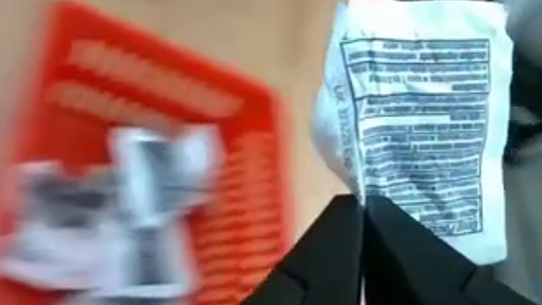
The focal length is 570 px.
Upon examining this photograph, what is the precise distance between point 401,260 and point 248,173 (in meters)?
0.199

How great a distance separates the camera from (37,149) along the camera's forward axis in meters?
0.255

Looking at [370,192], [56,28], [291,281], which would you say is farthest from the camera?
[56,28]

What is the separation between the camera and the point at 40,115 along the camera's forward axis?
26.0 centimetres

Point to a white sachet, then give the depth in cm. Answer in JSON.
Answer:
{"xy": [417, 129], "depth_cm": 11.6}

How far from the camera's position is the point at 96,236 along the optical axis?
0.249 m

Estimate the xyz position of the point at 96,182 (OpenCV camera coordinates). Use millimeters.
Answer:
(-80, 13, 264)

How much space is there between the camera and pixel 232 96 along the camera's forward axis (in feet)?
0.929

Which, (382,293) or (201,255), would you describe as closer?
(382,293)

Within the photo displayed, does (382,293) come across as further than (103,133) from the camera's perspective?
No

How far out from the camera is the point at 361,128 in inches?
4.40

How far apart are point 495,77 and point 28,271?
0.632 ft

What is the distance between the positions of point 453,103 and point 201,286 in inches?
7.14

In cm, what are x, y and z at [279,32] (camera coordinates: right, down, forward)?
(0.7, -9.1, 42.4)

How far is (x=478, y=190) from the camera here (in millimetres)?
121

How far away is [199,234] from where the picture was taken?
0.932 ft

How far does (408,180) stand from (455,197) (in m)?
0.012

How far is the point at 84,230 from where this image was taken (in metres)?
0.250
